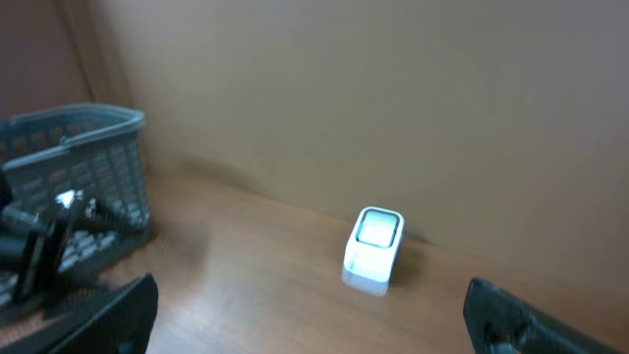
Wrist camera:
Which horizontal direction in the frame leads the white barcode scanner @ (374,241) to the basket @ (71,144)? left
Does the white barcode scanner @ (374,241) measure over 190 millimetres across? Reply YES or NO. NO
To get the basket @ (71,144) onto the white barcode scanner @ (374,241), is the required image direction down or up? down
